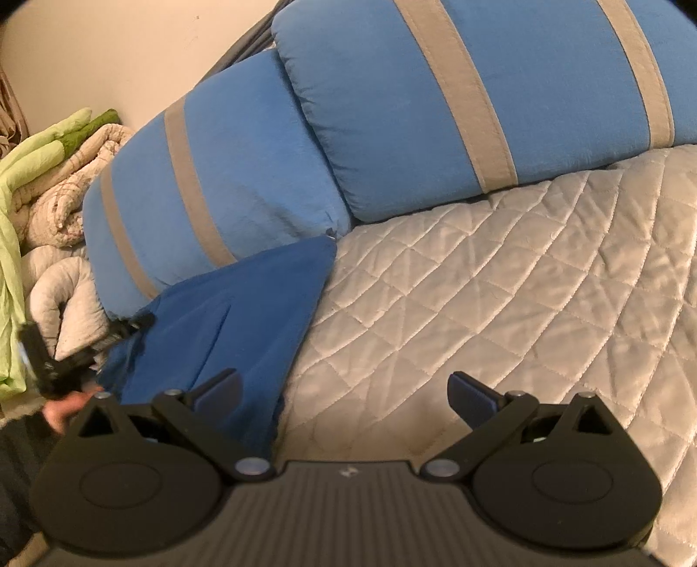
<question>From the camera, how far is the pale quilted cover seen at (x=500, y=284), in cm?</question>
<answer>It's 24.4 centimeters away.</answer>
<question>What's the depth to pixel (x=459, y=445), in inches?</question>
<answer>Around 2.5 inches.</answer>
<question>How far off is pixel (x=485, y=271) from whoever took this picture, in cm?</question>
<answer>26.2 centimeters from the camera.</answer>
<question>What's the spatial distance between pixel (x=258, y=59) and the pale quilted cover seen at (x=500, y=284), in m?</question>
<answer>Just about 0.439 meters.</answer>
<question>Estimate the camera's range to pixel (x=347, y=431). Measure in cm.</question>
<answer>Approximately 21.7 centimeters.</answer>
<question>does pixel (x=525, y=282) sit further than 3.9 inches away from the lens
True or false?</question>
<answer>True</answer>
